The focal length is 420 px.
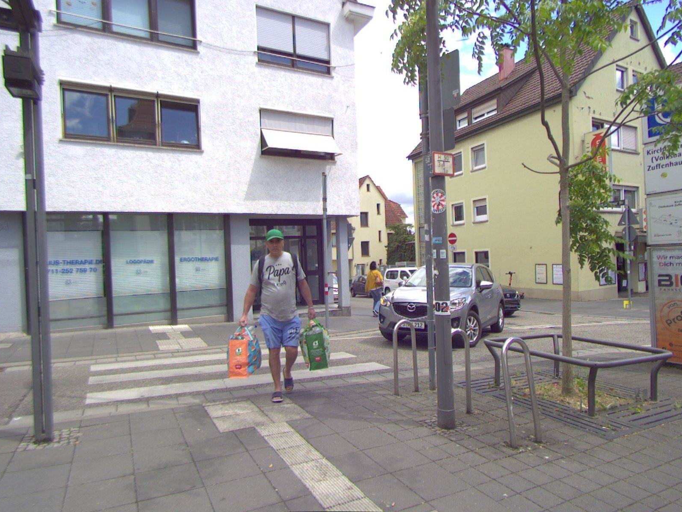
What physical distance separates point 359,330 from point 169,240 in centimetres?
513

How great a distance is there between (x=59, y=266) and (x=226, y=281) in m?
3.71

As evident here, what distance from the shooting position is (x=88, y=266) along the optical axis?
9652 millimetres

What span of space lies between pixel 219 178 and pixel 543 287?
15.9 metres

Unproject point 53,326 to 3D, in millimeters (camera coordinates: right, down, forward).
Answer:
(-6294, 1473, 9133)

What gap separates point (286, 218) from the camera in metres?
13.5

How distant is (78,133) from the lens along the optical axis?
9.21 metres

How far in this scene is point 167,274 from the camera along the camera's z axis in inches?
408

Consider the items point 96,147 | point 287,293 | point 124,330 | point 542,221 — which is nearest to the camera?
point 287,293

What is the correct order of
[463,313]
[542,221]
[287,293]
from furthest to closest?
[542,221]
[463,313]
[287,293]

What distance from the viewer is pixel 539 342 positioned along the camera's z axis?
810cm

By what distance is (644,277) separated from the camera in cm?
654

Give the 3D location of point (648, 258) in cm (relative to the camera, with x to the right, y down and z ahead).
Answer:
(473, 4, 650)

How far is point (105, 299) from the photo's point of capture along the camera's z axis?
963 centimetres

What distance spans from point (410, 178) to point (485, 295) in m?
20.9

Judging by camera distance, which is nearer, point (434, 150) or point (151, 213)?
point (434, 150)

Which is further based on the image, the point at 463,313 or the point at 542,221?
the point at 542,221

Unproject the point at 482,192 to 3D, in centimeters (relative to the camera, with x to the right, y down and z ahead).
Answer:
(775, -334, 2310)

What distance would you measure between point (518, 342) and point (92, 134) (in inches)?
396

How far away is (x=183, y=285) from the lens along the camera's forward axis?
34.9 feet

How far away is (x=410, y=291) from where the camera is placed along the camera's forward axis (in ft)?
26.2

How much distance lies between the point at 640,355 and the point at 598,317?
628cm

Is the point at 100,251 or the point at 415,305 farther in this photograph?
the point at 100,251
